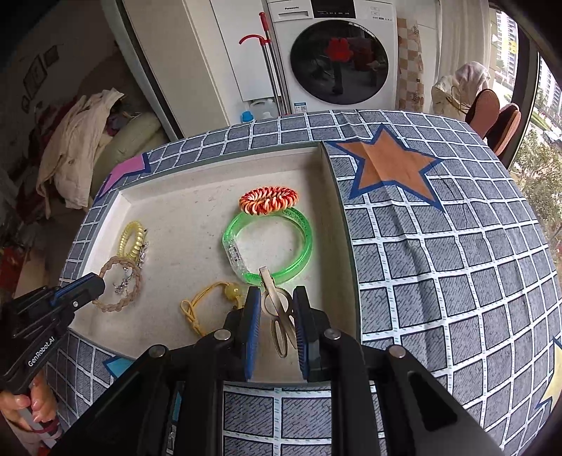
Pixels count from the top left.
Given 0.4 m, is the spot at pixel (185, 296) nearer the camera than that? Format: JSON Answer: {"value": true}
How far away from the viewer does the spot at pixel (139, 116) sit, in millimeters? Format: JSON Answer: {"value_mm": 804}
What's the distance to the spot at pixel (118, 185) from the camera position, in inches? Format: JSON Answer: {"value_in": 13.2}
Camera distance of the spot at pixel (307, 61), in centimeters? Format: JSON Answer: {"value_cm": 77.8}
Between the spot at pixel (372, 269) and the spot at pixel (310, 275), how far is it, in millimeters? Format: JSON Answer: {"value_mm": 50}
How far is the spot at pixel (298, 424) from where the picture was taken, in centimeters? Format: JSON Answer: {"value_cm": 10.7}
